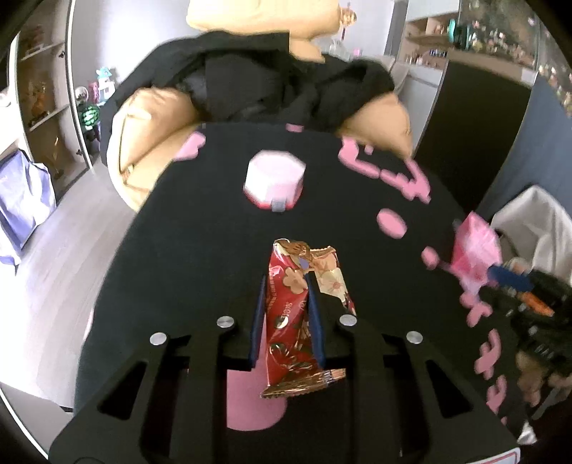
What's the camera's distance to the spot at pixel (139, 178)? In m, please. 0.346
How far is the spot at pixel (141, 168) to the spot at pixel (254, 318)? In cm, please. 40.8
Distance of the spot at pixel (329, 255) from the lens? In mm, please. 142
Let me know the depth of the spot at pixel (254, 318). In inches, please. 3.3
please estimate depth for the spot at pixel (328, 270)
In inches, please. 5.2
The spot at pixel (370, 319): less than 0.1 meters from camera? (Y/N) N
